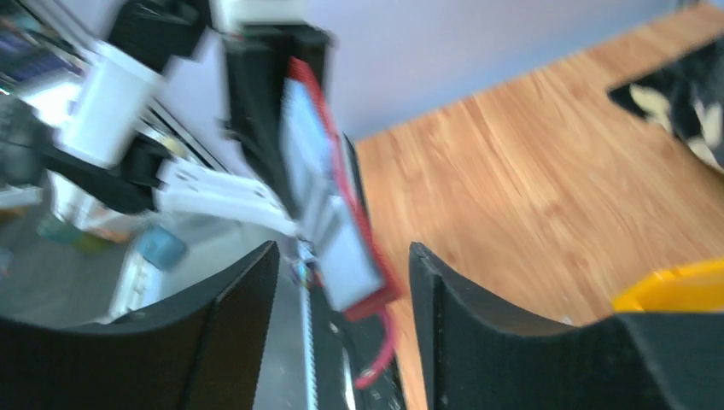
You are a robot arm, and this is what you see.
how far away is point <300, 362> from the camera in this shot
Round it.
56cm
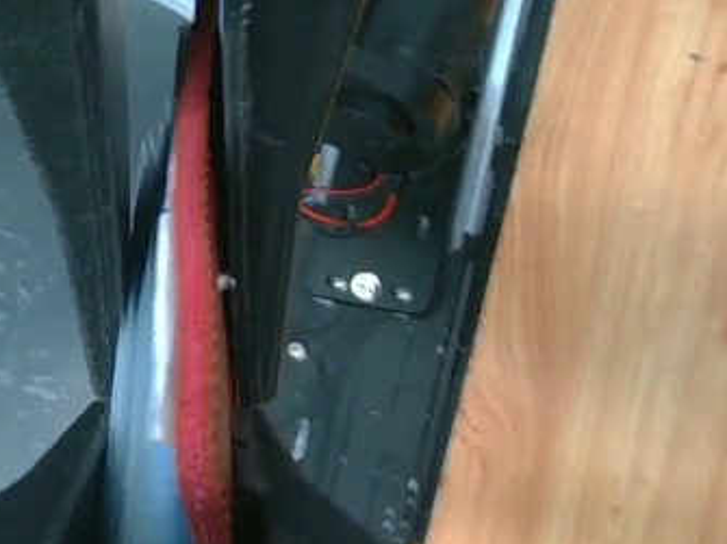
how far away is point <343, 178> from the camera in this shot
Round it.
51cm
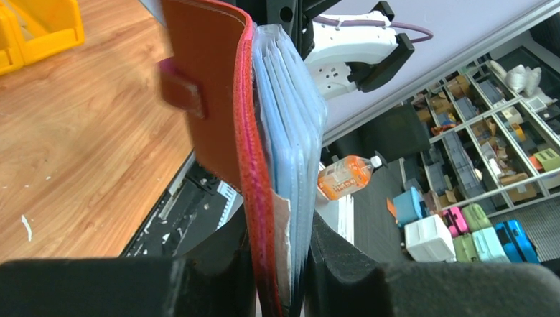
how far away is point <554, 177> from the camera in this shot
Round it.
379cm
